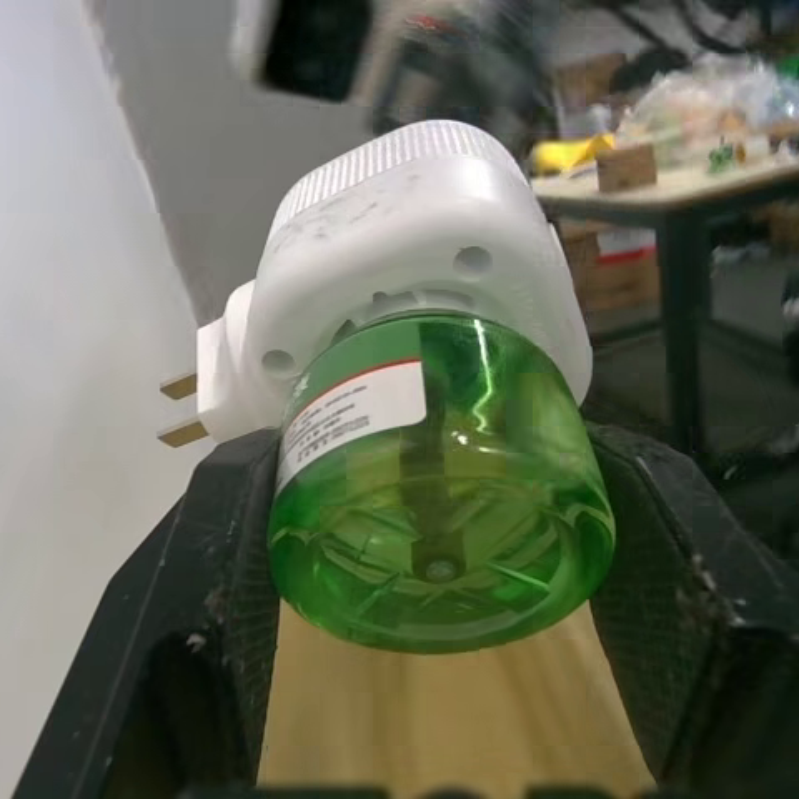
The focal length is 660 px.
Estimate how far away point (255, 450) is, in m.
0.085
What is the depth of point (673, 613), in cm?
6.5
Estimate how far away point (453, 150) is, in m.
0.099
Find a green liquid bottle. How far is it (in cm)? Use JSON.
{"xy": [441, 523], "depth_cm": 7.2}
